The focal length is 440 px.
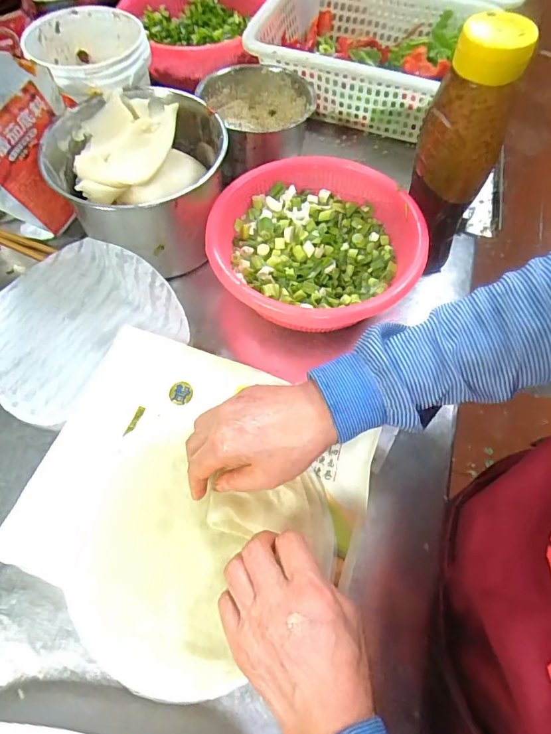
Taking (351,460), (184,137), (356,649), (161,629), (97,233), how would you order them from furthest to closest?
1. (184,137)
2. (97,233)
3. (351,460)
4. (161,629)
5. (356,649)

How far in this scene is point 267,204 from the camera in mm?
482

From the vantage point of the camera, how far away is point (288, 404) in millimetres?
302

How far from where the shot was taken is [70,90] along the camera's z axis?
449 mm

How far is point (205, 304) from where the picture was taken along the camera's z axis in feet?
1.579

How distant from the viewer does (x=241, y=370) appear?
42.9 centimetres

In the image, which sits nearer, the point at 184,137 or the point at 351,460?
the point at 351,460

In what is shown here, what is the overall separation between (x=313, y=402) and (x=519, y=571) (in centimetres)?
15.9

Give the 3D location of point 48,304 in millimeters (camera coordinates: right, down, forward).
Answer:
(-240, -67, 468)

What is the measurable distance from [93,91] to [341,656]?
540 millimetres

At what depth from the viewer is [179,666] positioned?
0.309 meters

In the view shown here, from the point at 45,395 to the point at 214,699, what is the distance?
0.293 meters

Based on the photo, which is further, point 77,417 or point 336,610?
point 77,417

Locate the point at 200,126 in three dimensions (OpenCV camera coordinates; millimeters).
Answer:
(-81, -259, 475)

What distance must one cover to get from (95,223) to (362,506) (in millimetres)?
356

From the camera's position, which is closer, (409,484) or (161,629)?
(161,629)

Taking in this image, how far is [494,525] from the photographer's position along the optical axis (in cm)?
28.4

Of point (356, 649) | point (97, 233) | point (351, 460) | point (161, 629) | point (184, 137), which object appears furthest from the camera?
point (184, 137)

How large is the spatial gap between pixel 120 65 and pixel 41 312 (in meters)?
0.269

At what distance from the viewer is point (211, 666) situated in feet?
1.018

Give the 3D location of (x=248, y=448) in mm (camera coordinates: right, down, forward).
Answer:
(-18, 54, 295)

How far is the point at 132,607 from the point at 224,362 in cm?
21.9

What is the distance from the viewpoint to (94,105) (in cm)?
45.5
